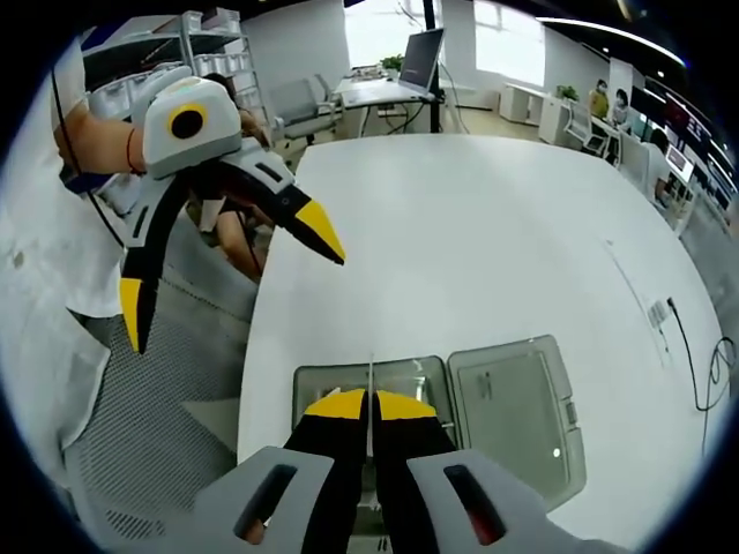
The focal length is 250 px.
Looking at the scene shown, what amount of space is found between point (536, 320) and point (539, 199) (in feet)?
0.938

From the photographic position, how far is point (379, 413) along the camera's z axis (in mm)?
87

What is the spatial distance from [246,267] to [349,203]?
63.3cm

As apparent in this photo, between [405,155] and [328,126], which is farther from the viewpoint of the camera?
[328,126]

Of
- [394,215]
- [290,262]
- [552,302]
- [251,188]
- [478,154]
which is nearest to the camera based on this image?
[251,188]

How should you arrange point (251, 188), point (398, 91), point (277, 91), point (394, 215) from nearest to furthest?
point (251, 188)
point (394, 215)
point (398, 91)
point (277, 91)

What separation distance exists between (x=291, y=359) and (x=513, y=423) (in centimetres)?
21.8

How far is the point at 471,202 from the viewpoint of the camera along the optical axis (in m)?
0.369

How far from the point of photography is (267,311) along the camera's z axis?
0.273m

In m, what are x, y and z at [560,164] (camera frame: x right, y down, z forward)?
(0.551, -0.341, 0.485)

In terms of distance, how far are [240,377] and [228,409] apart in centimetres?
4.4

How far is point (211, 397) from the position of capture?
0.199 m

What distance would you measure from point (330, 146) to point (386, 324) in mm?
555

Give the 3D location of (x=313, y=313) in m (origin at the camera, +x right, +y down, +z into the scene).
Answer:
(-0.064, 0.035, 0.266)

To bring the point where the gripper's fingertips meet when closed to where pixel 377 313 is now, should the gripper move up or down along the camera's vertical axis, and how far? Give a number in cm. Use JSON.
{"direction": "up", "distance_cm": 2.8}

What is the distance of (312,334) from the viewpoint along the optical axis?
0.250 m

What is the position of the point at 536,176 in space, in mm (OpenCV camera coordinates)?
(383, -245, 430)

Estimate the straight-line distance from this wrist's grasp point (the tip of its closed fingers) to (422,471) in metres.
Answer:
0.078

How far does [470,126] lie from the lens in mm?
2852

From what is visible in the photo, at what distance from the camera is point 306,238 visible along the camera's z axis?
0.551 ft

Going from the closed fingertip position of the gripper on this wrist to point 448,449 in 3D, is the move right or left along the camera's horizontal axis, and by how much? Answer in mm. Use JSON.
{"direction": "right", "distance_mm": 20}

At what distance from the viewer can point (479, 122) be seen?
2.998 meters

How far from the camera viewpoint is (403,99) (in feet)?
1.829

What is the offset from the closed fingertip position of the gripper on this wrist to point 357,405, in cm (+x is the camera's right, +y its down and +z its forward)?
(-0.9, -1.2, -3.7)

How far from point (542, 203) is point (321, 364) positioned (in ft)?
1.505

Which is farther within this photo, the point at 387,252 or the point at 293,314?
the point at 387,252

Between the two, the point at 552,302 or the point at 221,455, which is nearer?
the point at 221,455
